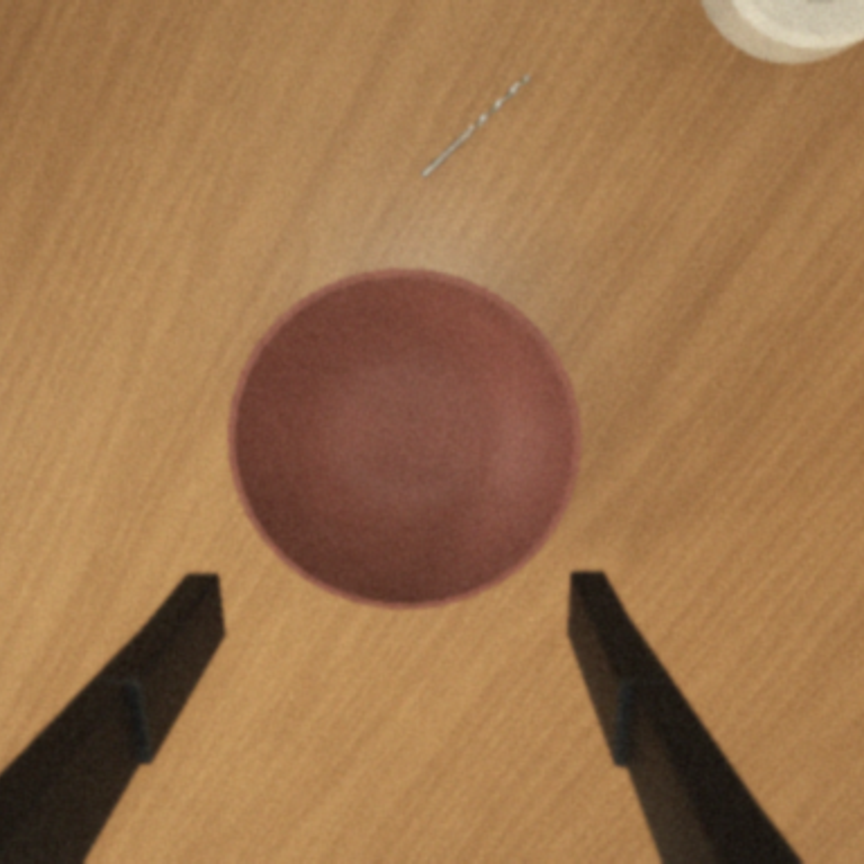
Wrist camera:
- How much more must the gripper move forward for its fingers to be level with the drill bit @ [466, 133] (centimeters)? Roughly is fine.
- Around 16 cm
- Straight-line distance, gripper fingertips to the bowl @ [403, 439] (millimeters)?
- Around 155 mm
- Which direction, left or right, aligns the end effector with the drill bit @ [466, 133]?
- Right
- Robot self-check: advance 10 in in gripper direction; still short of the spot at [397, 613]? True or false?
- False
